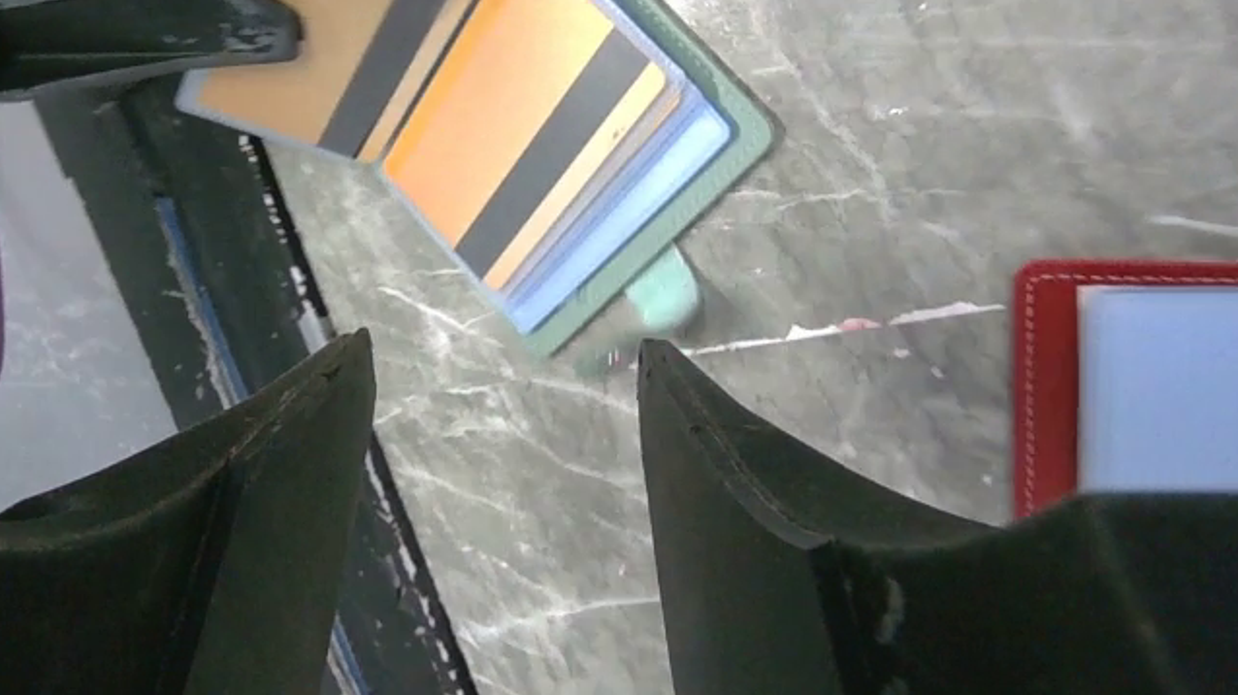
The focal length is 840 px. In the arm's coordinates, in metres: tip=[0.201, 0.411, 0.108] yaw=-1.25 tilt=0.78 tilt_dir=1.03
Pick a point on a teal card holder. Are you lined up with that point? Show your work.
Teal card holder: at (732, 144)
Spot straight below the gripper: (704, 230)
Error right in the image ~ 0.006 m
Error up in the image ~ 0.023 m
Image right, in the arm's axes = (cos(yaw), sin(yaw)) = (cos(-1.25), sin(-1.25)) = (0.315, -0.949)
Image up, in the arm's axes = (-sin(yaw), cos(yaw)) = (0.949, 0.315)
Move = error right * image right + error up * image up = 0.006 * (0.315, -0.949) + 0.023 * (0.949, 0.315) = (0.024, 0.002) m
Target = tip + move = (0.201, 0.411) + (0.024, 0.002) = (0.225, 0.413) m
Length of the move = sqrt(0.024**2 + 0.002**2) = 0.024 m
Lined up (within 0.02 m)? 0.024 >= 0.02, so no
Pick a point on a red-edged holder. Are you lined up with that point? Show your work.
Red-edged holder: at (1190, 379)
Spot straight below the gripper: (704, 230)
Error right in the image ~ 0.106 m
Error up in the image ~ -0.011 m
Image right, in the arm's axes = (cos(yaw), sin(yaw)) = (cos(-1.25), sin(-1.25)) = (0.315, -0.949)
Image up, in the arm's axes = (-sin(yaw), cos(yaw)) = (0.949, 0.315)
Move = error right * image right + error up * image up = 0.106 * (0.315, -0.949) + (-0.011) * (0.949, 0.315) = (0.023, -0.104) m
Target = tip + move = (0.201, 0.411) + (0.023, -0.104) = (0.224, 0.307) m
Length of the move = sqrt(0.023**2 + (-0.104)**2) = 0.107 m
Lined up (within 0.02 m)? 0.107 >= 0.02, so no
